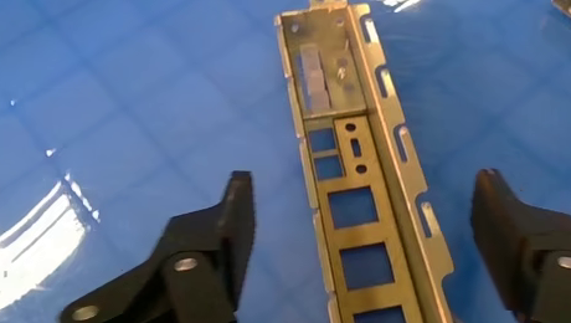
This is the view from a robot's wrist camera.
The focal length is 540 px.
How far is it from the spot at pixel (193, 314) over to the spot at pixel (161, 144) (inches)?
I'd say 5 in.
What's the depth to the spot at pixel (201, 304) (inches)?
About 4 in.
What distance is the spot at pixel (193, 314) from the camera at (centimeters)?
Roughly 10 cm.
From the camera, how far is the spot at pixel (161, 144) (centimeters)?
I'd say 21 cm.
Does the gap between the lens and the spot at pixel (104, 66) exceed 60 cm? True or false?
False.
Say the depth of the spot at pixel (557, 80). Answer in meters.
That's 0.21 m.
